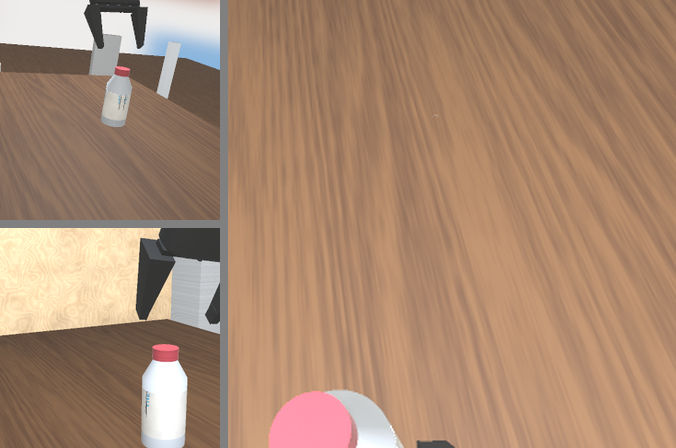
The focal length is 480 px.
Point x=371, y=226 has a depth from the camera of 36cm.
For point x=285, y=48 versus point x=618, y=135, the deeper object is point x=285, y=48.
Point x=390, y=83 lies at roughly 46cm from the camera.
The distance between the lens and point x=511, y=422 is 28cm.
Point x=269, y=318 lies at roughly 32cm from the camera.
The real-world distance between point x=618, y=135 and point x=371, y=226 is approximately 21cm.
